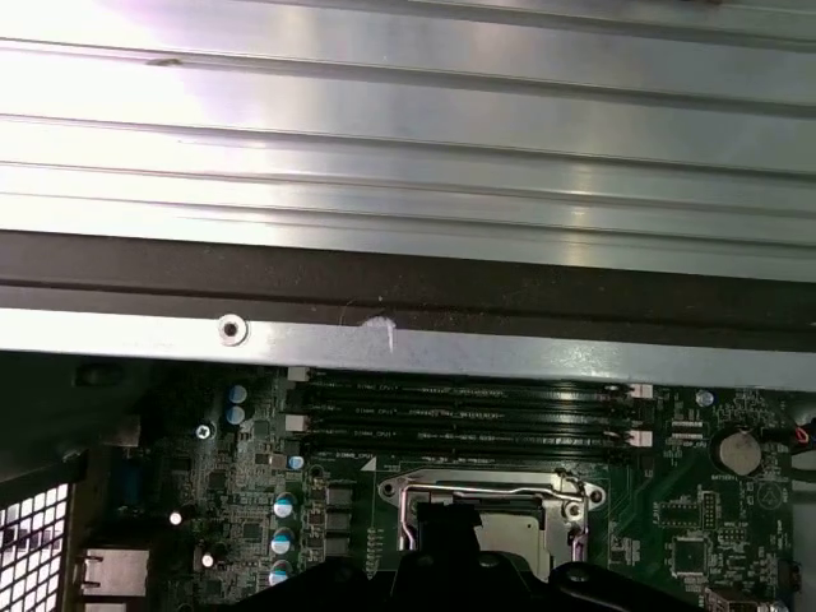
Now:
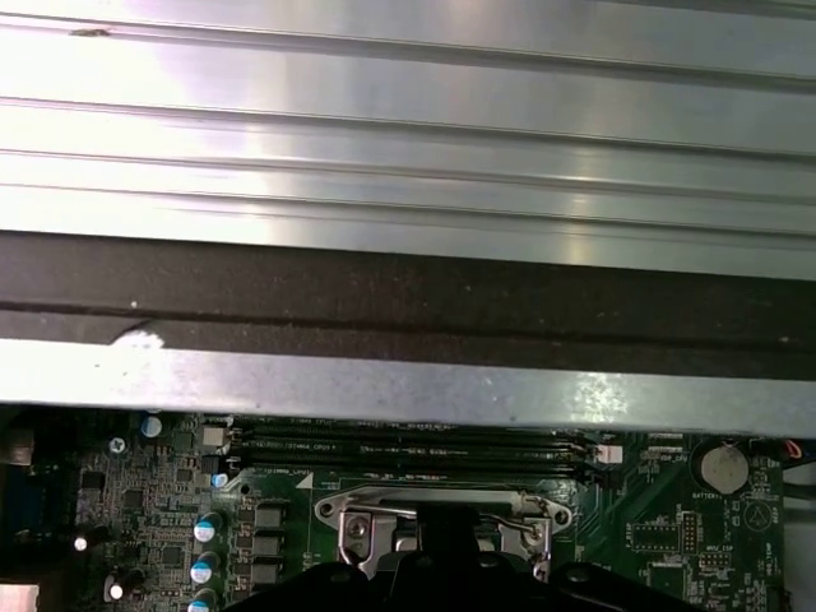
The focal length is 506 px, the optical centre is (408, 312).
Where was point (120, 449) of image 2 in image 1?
[205, 435]
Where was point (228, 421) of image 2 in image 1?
[305, 411]
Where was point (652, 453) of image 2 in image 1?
[675, 439]
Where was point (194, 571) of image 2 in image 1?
[274, 543]
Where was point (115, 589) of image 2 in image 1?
[206, 558]
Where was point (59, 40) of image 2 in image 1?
[135, 68]
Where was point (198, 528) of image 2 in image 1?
[277, 505]
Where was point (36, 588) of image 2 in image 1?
[146, 553]
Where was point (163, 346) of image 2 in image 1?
[395, 327]
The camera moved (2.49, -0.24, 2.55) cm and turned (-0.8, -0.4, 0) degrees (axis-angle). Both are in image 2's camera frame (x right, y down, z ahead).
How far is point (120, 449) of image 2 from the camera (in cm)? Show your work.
Match in image 1: (205, 435)
Lens distortion: small
Corrected for the turn = (205, 435) rotated by (0.8, 0.4, 0) degrees = (210, 427)
Shift in x = 210 - 120 = 90 px
Pixels from centre = 210 - 408 = -198 px
Depth = (focal length · move right - pixels from centre · move ahead) / shift = (506 · 2.49 - (-198) · 2.55) / 90 = (1259.94 - (-504.9)) / 90 = 1764.84 / 90 = 19.6 cm
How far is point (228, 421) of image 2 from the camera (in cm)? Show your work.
Match in image 1: (305, 411)
Lens distortion: small
Corrected for the turn = (305, 411) rotated by (0.8, 0.4, 0) degrees = (309, 404)
Shift in x = 309 - 228 = 81 px
Pixels from centre = 309 - 408 = -99 px
Depth = (focal length · move right - pixels from centre · move ahead) / shift = (506 · 2.49 - (-99) · 2.55) / 81 = (1259.94 - (-252.45)) / 81 = 1512.39 / 81 = 18.7 cm
